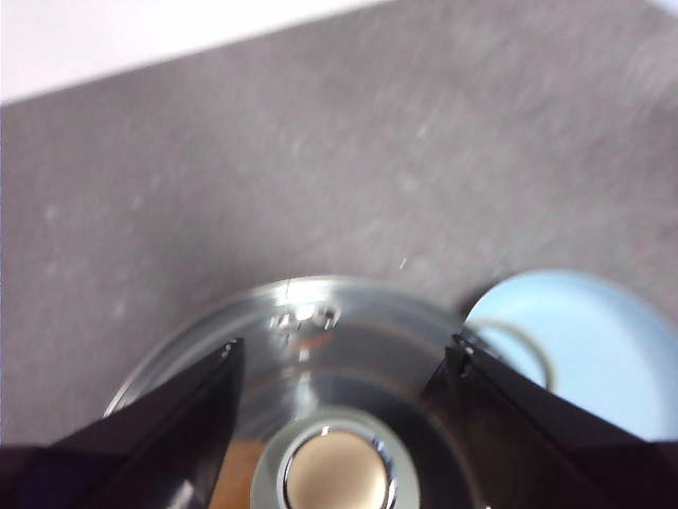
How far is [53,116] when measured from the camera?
0.562 m

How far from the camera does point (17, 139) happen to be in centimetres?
53.8

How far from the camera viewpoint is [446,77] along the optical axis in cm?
64.0

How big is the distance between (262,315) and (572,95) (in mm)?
542

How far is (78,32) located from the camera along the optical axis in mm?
549

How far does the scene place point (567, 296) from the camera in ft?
1.489

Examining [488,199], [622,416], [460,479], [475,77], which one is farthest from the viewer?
[475,77]

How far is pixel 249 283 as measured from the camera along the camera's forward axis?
44.9 cm

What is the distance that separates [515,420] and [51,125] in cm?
61.7

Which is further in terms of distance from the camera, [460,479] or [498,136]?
[498,136]

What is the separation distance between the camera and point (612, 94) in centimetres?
63.6

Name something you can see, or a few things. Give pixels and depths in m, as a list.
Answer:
- plate (594, 350): 0.426 m
- lid (319, 338): 0.306 m

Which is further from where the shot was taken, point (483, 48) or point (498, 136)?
point (483, 48)

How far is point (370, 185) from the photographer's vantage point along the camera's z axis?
20.75 inches

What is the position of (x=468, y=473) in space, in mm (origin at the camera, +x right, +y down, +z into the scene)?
(76, 136, 301)

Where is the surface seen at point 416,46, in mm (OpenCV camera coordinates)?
(98, -293, 678)

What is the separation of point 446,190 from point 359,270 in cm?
14.5

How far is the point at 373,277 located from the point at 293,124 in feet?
0.745
